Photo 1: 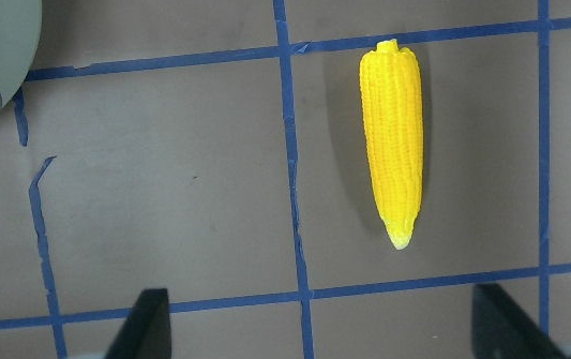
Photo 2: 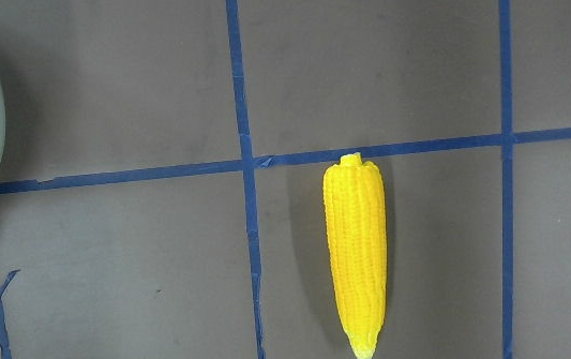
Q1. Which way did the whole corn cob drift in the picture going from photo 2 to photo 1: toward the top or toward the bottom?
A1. toward the top

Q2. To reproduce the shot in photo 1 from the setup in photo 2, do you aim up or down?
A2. down

